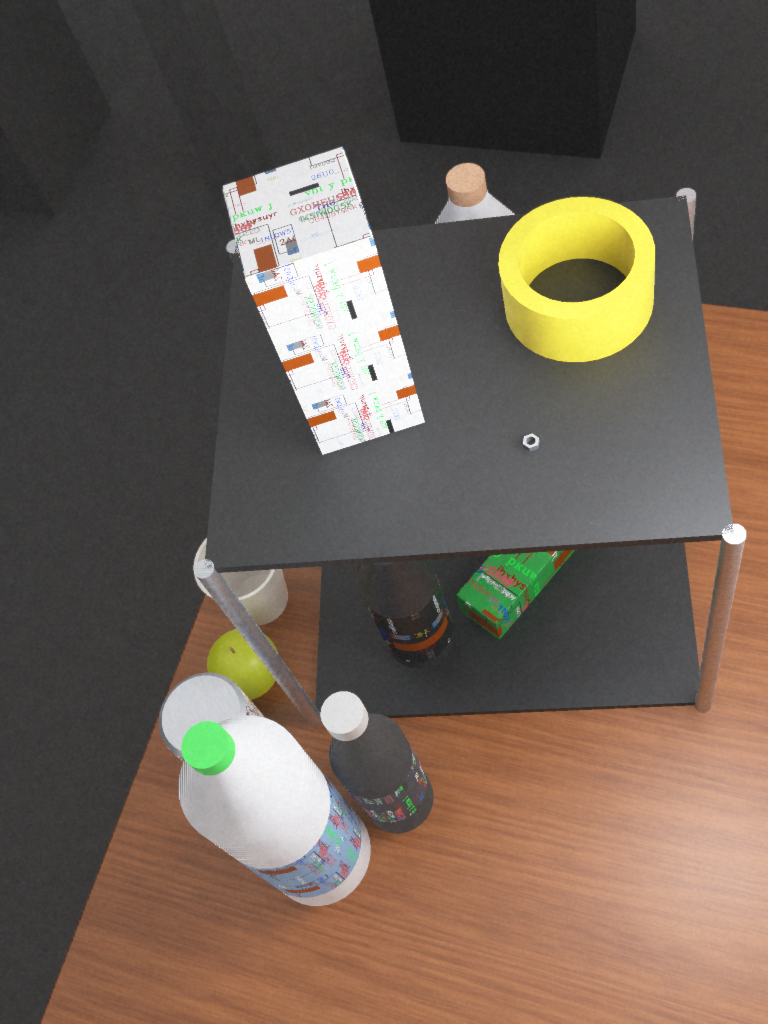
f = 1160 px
what is distance of the bottle at (272, 809) to the camera
Round it. 0.75 m
what is distance of the box at (324, 298) to the camera
Round it. 0.65 m
what is distance of point (677, 535) to the camera
Round it. 0.71 m
what is distance of point (507, 191) to the camera
Round it. 2.20 m
what is distance of point (324, 750) to the camera
Round it. 1.03 m
what is distance of point (360, 822) to the camera
Round it. 0.96 m
Work out how far the box at (324, 298) is from the bottle at (272, 809). Round it. 0.33 m
How far does the camera sit from point (429, 637)? Round it. 0.98 m
